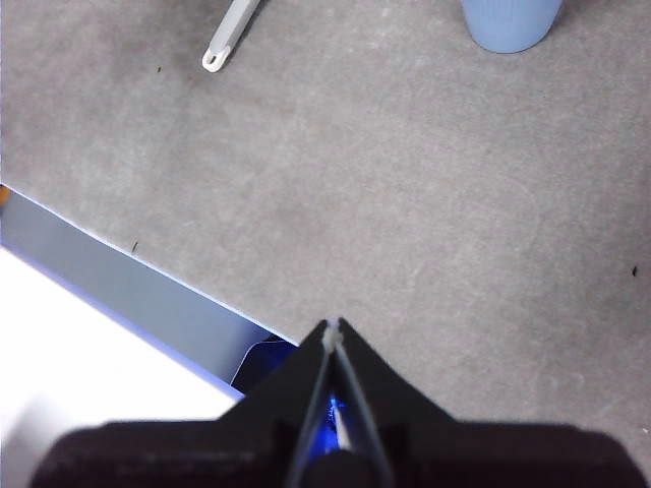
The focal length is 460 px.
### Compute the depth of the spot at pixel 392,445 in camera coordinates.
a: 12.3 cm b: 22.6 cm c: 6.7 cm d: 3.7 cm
c

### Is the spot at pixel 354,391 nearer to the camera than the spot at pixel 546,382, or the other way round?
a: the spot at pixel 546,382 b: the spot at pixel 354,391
b

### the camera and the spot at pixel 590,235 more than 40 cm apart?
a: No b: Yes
a

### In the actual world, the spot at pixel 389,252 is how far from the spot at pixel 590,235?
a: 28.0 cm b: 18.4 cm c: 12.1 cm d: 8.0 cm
c

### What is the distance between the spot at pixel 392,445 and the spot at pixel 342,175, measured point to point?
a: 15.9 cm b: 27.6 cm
b

